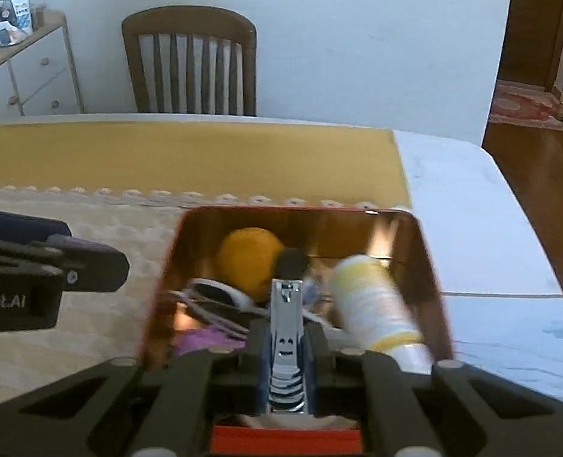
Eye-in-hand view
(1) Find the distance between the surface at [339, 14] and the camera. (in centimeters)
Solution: 108.4
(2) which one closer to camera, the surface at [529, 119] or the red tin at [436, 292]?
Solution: red tin at [436, 292]
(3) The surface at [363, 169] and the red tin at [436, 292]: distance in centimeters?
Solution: 24.2
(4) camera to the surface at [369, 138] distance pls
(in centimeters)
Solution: 53.7
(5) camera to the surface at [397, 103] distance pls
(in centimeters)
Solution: 123.8
